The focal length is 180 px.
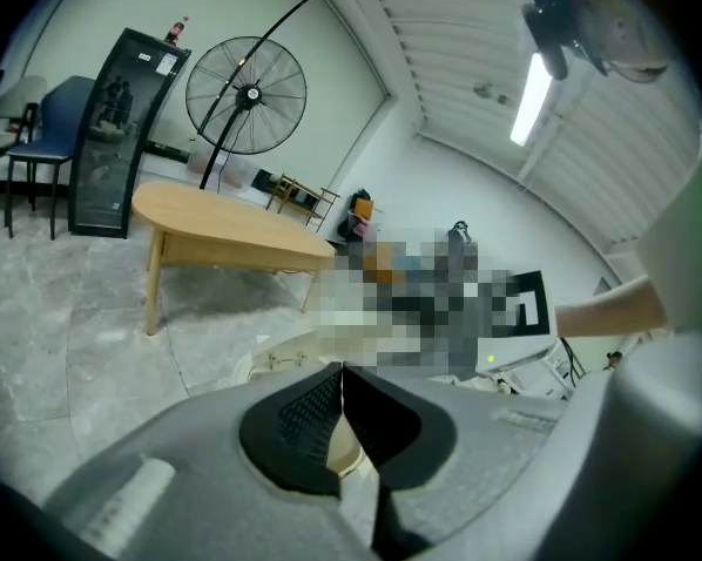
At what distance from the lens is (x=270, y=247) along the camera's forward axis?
589 mm

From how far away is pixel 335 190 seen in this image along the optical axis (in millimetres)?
2389

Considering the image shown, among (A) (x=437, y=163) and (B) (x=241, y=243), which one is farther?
(A) (x=437, y=163)

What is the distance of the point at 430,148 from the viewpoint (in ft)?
8.702

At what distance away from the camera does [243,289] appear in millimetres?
986

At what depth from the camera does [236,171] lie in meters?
1.185

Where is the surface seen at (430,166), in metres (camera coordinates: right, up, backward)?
(1.422, 2.020, -2.687)

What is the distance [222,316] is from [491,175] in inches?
150.95

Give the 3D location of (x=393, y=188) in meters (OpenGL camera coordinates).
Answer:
(0.794, 1.683, -2.991)

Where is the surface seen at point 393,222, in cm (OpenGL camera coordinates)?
(76.7, 103.4, -303.9)

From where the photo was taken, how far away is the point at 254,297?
98.6cm

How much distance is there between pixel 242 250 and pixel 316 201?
7.101 ft

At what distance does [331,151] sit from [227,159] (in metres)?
1.439

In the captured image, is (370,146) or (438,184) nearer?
(370,146)

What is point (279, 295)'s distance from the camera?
1.166m

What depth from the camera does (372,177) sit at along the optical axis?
2.695 meters

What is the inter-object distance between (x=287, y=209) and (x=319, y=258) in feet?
4.898

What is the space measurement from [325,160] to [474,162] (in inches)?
98.52

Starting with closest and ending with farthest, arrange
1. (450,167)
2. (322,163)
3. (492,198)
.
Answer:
(322,163) → (492,198) → (450,167)

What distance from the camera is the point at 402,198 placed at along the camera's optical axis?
294.6 centimetres

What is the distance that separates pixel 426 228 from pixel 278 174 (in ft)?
7.771

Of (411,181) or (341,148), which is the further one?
(411,181)

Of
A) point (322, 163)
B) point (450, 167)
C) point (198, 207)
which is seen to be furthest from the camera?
point (450, 167)
